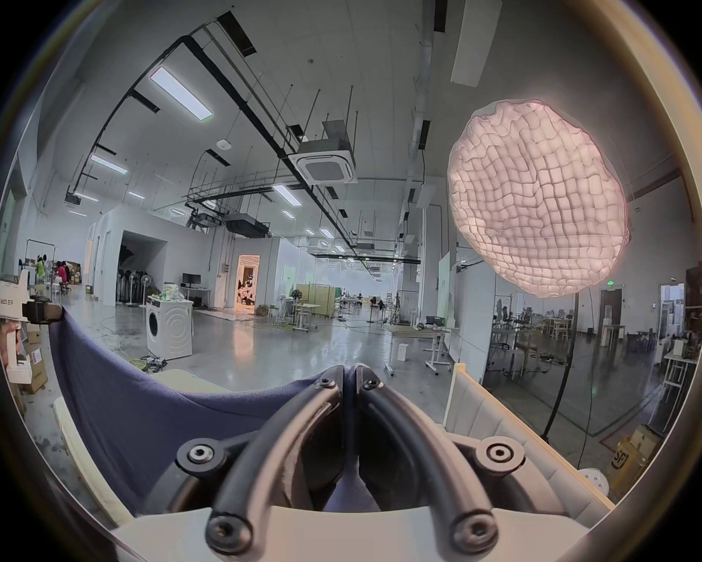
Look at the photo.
- Need the farther of pixel (234, 303) and pixel (338, 138) from the camera.
A) pixel (338, 138)
B) pixel (234, 303)
- B) pixel (234, 303)
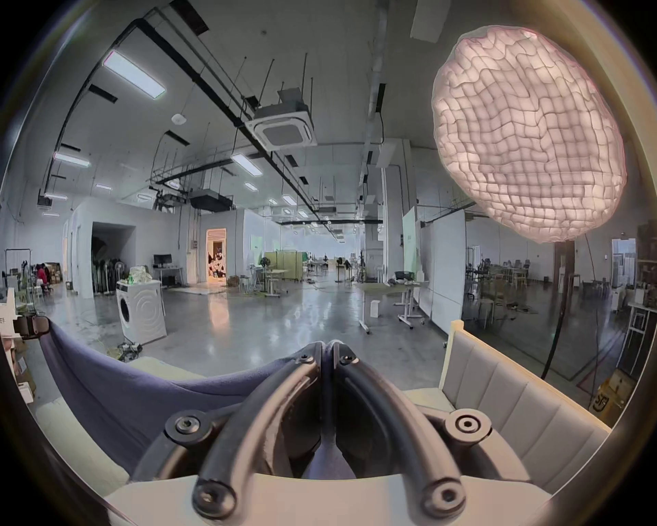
- Need the farther of pixel (464, 394) and pixel (269, 184) from the camera.
A) pixel (464, 394)
B) pixel (269, 184)
- B) pixel (269, 184)
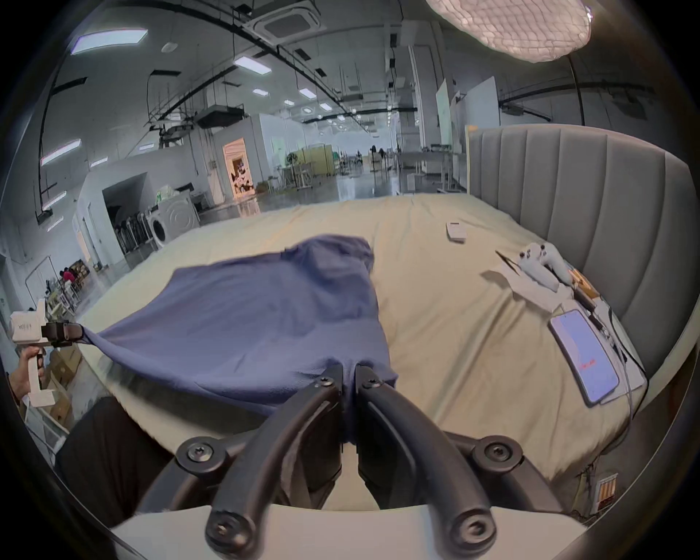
- Need the farther of pixel (421, 232) and pixel (240, 237) from the camera.
A) pixel (240, 237)
B) pixel (421, 232)
- A) pixel (240, 237)
